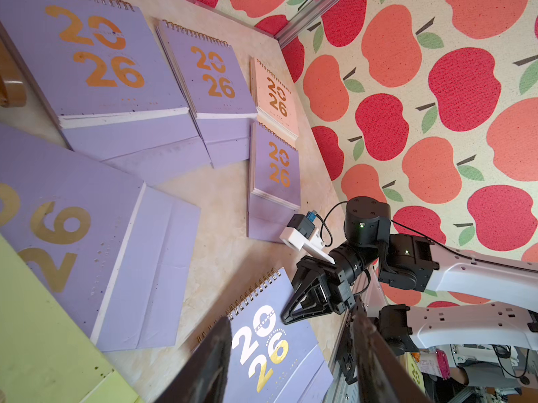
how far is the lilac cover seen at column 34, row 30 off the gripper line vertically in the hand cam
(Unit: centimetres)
12.4 cm up
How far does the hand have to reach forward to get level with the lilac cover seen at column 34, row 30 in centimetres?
18.9 cm
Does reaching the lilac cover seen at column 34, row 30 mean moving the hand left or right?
left
